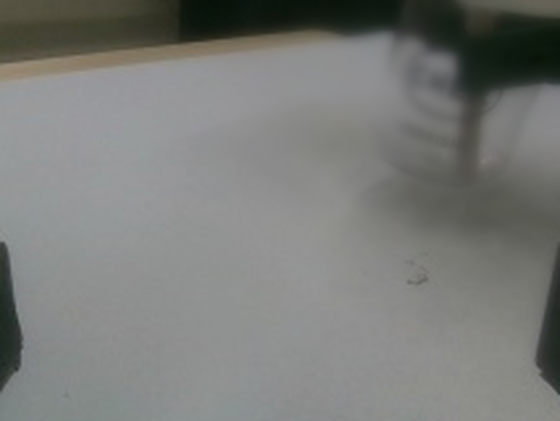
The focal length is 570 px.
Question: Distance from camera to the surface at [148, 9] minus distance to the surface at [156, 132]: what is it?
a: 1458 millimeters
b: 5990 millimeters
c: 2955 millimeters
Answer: a: 1458 millimeters

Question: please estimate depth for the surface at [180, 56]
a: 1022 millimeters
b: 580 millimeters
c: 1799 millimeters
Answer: b: 580 millimeters

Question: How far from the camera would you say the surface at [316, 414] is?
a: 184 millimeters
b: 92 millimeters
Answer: a: 184 millimeters

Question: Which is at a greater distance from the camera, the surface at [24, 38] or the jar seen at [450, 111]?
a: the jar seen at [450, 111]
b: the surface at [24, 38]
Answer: b: the surface at [24, 38]

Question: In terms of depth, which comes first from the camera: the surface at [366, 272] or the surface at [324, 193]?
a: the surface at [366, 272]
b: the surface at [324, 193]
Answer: a: the surface at [366, 272]

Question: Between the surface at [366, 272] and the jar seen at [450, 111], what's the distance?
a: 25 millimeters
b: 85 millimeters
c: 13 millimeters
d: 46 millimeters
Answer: b: 85 millimeters

